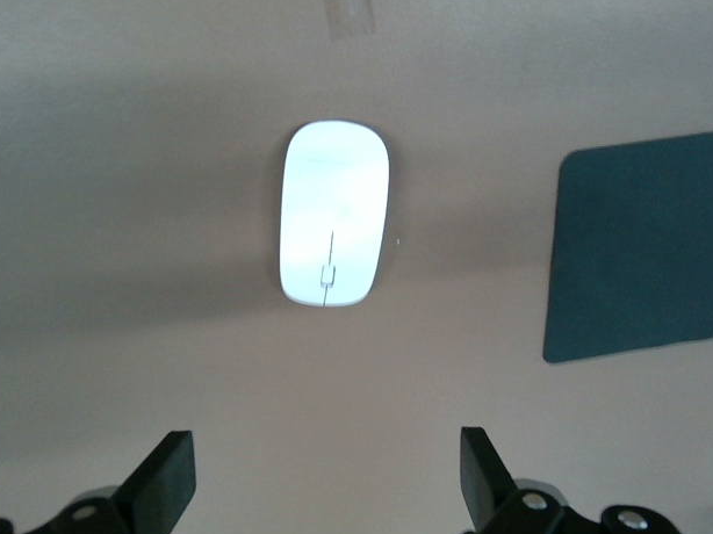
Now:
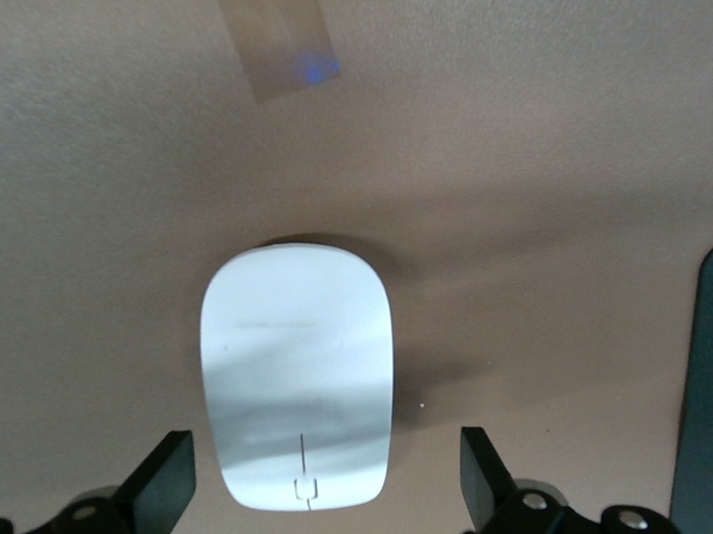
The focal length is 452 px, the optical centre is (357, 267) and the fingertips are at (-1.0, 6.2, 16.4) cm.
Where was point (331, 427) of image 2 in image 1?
[350, 227]
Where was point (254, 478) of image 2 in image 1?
[298, 264]
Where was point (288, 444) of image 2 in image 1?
[323, 238]
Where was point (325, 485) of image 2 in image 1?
[339, 276]
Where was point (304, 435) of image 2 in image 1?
[334, 232]
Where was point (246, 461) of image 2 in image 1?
[299, 247]
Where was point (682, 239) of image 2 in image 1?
[550, 148]
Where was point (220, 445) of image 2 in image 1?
[285, 234]
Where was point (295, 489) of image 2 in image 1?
[321, 274]
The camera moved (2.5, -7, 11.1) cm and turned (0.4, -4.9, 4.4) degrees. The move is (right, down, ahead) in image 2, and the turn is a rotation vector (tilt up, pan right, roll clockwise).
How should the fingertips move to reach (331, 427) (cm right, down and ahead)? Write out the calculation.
In image 1: (350, 227)
Lens distortion: small
Corrected for the turn = (350, 227) rotated by (-0.4, 4.9, -4.4) degrees = (386, 229)
Shift in y = 229 - 427 = -198 px
Pixels from centre = 229 - 267 = -38 px
Depth = (focal length * move down - pixels from centre * move ahead) / shift = (452 * (-7) - (-38) * 11.1) / (-198) = (-3164 - (-421.8)) / (-198) = -2742.2 / (-198) = 13.8 cm
Right of the camera = (x - centre x) * depth / focal length = (331 - 357) * 13.8 / 452 = -0.8 cm
Down from the camera = (y - centre y) * depth / focal length = (427 - 267) * 13.8 / 452 = 4.9 cm
Offset = (right, down, depth) - fingertips = (-0.8, 4.9, 13.8) - (-1.0, 6.2, 16.4) = (0.2, -1.3, -2.6) cm
Between the fingers? maybe
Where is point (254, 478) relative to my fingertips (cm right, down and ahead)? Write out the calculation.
In image 1: (298, 264)
Lens distortion: small
Corrected for the turn = (298, 264) rotated by (-0.4, 4.9, -4.4) degrees = (337, 270)
Shift in y = 270 - 478 = -208 px
Pixels from centre = 270 - 267 = 3 px
Depth = (focal length * move down - pixels from centre * move ahead) / shift = (452 * (-7) - 3 * 11.1) / (-208) = (-3164 - 33.3) / (-208) = -3197.3 / (-208) = 15.4 cm
Right of the camera = (x - centre x) * depth / focal length = (254 - 357) * 15.4 / 452 = -3.5 cm
Down from the camera = (y - centre y) * depth / focal length = (478 - 267) * 15.4 / 452 = 7.2 cm
Offset = (right, down, depth) - fingertips = (-3.5, 7.2, 15.4) - (-1.0, 6.2, 16.4) = (-2.5, 1.0, -1.0) cm
Between the fingers? maybe
